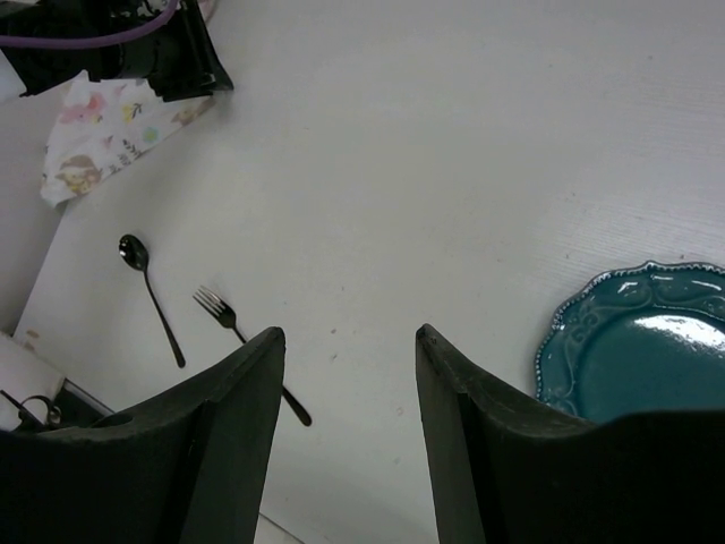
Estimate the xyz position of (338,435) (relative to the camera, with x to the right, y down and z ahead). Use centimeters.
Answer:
(-2.7, 16.3, 45.4)

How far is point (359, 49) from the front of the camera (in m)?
0.536

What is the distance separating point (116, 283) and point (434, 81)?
1.650ft

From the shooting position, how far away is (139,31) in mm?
430

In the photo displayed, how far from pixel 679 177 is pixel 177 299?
559 mm

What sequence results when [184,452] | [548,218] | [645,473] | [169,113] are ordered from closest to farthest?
1. [645,473]
2. [184,452]
3. [548,218]
4. [169,113]

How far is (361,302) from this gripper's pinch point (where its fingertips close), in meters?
0.322

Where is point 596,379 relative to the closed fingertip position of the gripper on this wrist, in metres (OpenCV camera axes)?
(0.197, 0.066, 0.218)

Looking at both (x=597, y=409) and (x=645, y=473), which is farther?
(x=597, y=409)

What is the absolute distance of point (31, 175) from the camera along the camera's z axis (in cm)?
68.2

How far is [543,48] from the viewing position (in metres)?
0.446

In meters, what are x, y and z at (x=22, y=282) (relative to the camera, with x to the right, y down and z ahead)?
(-0.556, 0.012, 0.718)

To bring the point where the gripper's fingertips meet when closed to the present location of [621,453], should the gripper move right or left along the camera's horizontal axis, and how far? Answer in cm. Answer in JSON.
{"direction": "right", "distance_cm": 2.5}

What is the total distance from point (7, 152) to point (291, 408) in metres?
0.575

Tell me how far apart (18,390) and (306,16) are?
0.679 meters

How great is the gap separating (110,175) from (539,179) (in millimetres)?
614

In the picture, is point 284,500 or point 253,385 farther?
point 284,500

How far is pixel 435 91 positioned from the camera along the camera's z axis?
0.484 m

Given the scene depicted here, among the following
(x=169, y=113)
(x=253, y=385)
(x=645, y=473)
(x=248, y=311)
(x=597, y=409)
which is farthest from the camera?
(x=169, y=113)

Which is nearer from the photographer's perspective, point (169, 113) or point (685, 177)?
point (685, 177)

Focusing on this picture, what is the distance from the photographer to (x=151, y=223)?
0.623m

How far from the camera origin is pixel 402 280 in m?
0.457

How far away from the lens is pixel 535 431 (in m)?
0.063

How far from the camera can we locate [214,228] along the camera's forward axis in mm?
573

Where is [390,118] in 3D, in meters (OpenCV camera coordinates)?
(0.029, -0.175, 0.499)

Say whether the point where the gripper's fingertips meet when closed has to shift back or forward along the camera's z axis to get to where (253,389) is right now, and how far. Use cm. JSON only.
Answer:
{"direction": "back", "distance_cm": 4.4}

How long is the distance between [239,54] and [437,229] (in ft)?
1.298
